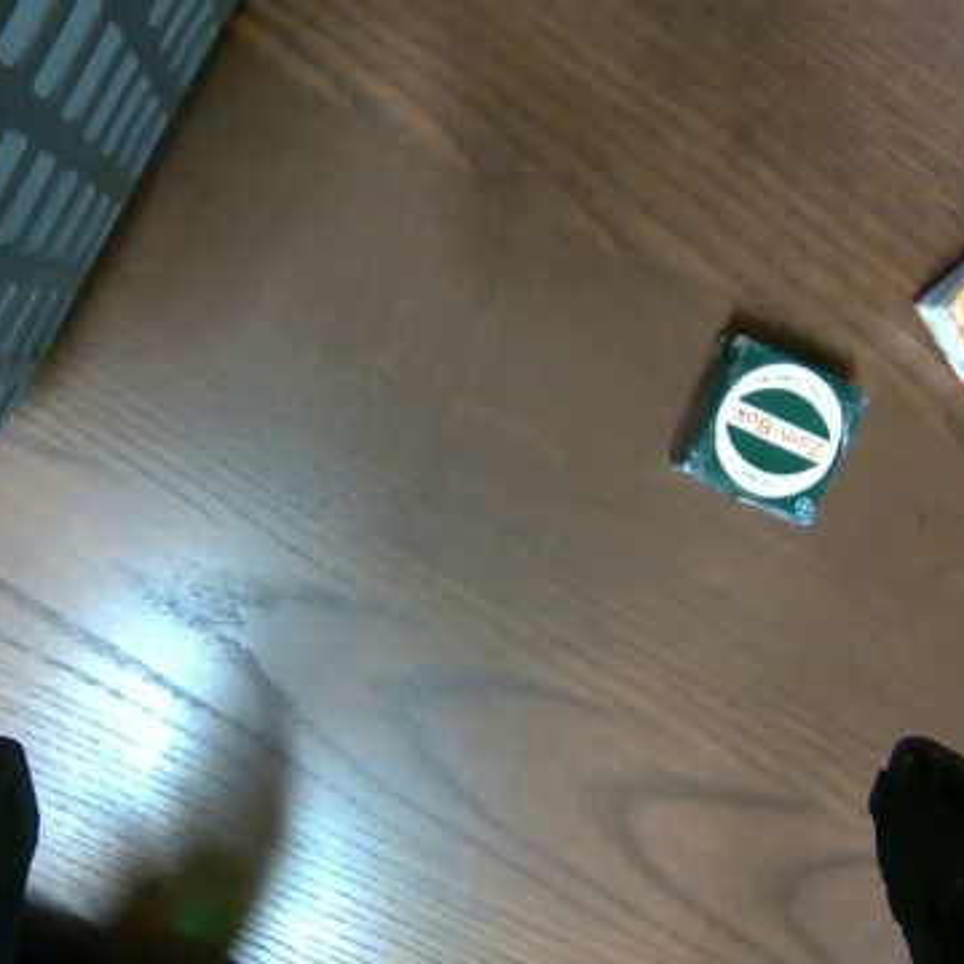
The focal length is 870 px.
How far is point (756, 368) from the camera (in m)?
0.36
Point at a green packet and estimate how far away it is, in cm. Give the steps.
Location: (767, 437)
Edge pixels: (700, 399), (839, 461)
Size in pixels = √((839 − 700)² + (461 − 399)²) = 152 px
Physical size ≈ 6.4 cm
Depth = focal length × physical size ÷ size in pixels = 870 × 6.4 ÷ 152 = 36.6 cm
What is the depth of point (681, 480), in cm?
39.0
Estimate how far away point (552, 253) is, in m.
0.37
